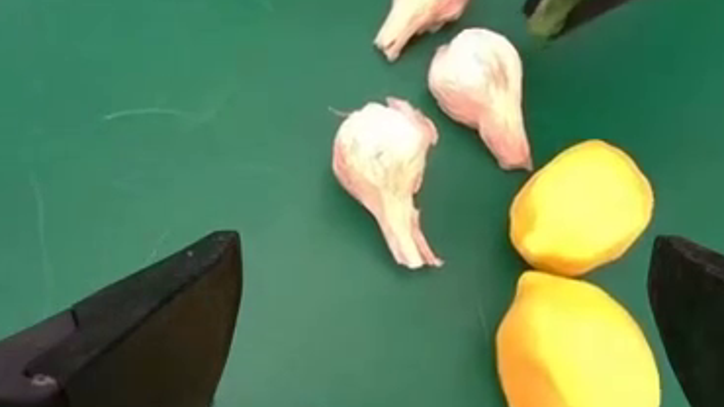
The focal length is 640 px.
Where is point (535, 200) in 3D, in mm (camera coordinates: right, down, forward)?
(70, -2, 255)

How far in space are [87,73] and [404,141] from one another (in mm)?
143

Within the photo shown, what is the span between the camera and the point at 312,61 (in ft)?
0.992

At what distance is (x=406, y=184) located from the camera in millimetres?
252

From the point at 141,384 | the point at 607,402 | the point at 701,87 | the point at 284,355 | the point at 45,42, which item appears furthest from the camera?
the point at 701,87

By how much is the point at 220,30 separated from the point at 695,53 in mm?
276

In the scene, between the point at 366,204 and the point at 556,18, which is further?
the point at 556,18

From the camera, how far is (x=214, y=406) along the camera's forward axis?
228mm

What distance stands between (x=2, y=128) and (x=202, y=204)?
0.087 m

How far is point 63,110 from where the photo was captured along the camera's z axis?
0.866ft

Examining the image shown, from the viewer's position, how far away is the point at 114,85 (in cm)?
27.4

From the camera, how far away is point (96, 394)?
0.069m

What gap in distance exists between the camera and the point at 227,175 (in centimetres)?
26.7

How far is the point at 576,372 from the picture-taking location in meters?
0.219

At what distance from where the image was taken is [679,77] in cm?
35.6

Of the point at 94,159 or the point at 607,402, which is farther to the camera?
the point at 94,159

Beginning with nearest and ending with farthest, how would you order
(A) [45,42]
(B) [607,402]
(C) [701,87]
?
(B) [607,402], (A) [45,42], (C) [701,87]

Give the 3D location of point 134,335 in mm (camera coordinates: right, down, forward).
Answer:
(-27, 15, 76)

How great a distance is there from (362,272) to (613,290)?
0.114 meters

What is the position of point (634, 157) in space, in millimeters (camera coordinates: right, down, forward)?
(140, -24, 321)

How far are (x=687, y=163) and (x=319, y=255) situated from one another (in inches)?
7.99

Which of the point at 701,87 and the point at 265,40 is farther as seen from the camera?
the point at 701,87

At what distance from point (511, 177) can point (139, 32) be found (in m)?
0.186
